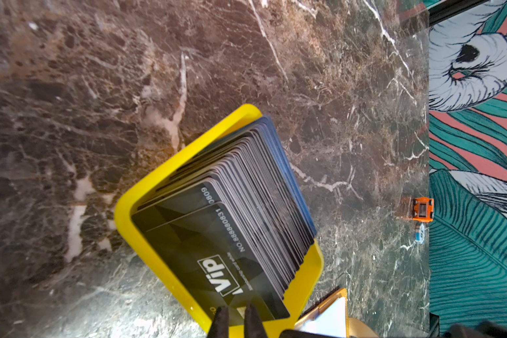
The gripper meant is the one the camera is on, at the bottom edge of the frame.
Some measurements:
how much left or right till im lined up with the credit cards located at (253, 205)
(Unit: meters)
0.012 meters right.
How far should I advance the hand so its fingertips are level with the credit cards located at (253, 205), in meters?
Roughly 0.042 meters.
